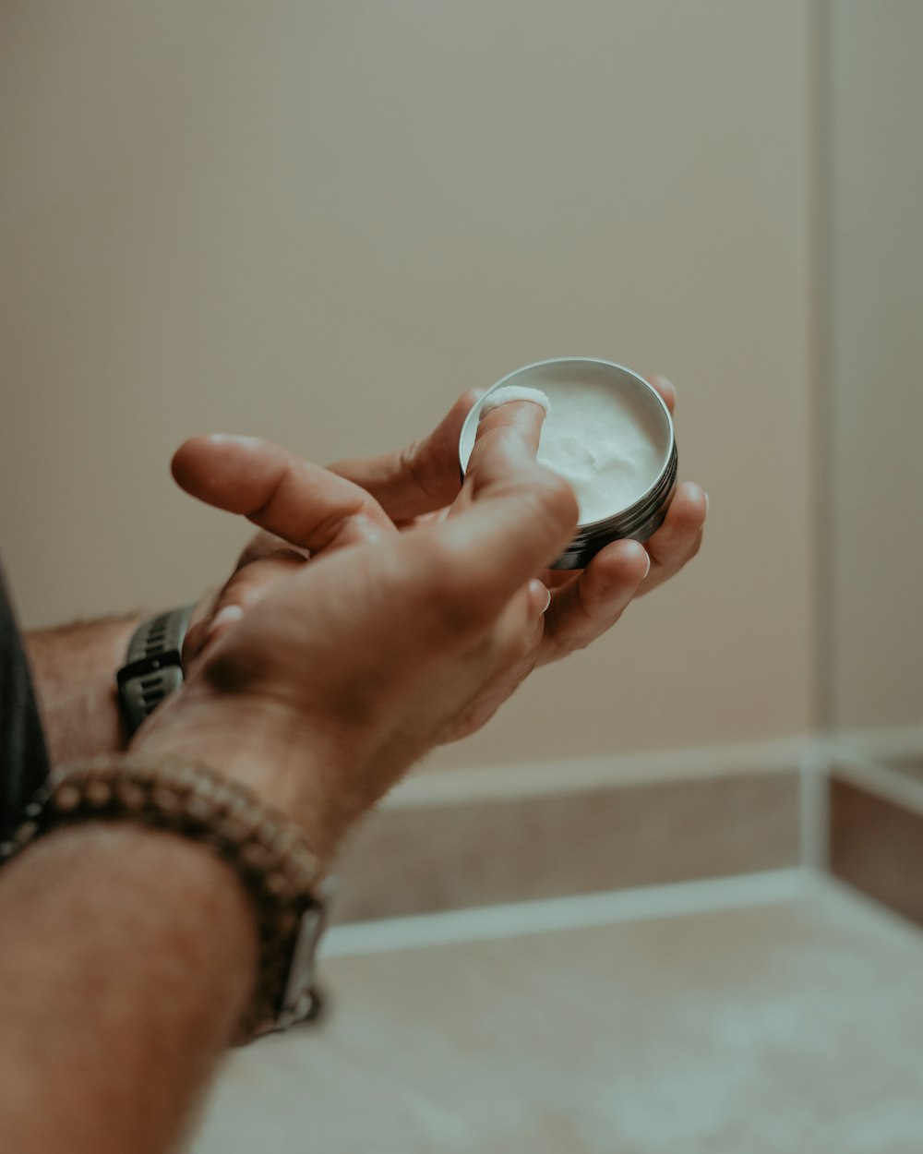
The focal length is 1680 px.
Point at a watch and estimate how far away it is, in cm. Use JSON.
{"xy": [152, 665], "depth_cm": 54.7}
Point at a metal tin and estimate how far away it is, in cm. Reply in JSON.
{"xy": [624, 384], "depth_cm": 53.6}
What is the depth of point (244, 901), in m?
0.381
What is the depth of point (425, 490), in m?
0.603
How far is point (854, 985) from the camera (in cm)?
81.4
